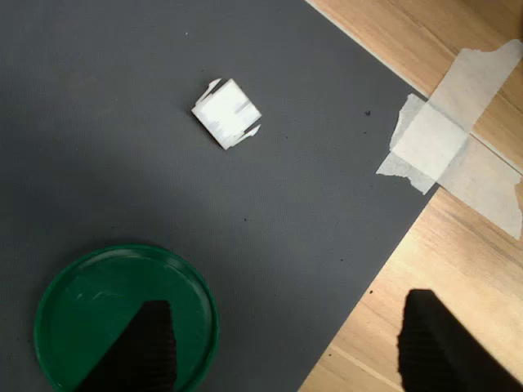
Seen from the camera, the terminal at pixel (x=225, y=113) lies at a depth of 9 inches.
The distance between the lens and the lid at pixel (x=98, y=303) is 10 inches.
